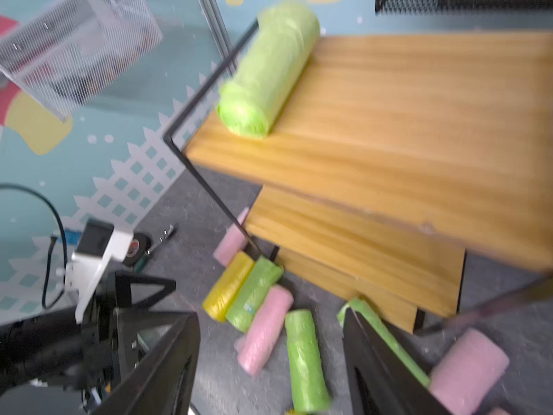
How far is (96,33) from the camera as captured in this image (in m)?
0.366

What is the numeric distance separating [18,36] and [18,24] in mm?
31

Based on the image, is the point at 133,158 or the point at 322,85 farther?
the point at 133,158

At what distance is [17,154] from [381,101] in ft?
2.211

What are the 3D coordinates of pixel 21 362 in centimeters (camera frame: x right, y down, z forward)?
(-23.9, 13.5, 21.2)

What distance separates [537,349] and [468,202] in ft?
1.335

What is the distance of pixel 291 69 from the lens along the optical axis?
218 millimetres

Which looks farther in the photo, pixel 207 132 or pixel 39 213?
pixel 39 213

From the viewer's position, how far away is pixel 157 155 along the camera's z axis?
0.702 metres

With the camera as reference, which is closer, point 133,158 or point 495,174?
point 495,174

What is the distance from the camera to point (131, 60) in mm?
439

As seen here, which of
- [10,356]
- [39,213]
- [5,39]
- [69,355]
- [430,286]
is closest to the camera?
[10,356]

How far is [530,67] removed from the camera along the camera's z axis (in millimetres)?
181

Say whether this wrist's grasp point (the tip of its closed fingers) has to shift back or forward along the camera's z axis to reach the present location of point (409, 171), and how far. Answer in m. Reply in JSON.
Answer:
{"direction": "forward", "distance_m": 0.071}

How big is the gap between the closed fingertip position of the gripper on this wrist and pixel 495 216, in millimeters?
144

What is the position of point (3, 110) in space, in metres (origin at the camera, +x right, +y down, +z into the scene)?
(-0.522, -0.173, 0.416)

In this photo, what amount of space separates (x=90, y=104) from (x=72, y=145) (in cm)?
10.0

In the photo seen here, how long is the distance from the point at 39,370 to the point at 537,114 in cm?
45.8

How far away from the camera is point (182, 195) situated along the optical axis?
0.690 m

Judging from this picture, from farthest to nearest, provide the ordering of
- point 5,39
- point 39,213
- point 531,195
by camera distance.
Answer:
point 39,213 > point 5,39 > point 531,195

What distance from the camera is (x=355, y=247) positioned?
0.328 metres

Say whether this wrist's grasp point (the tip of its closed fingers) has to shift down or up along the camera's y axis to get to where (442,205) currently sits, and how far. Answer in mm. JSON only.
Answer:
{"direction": "up", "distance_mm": 49}

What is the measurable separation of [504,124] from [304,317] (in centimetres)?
36.4

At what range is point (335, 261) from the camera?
0.324 meters

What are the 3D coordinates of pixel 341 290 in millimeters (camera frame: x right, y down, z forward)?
(127, 151, 466)

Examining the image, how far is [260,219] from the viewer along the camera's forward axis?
0.382m

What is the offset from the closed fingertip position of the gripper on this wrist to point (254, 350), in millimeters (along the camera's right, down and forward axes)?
(-36, 183, 313)
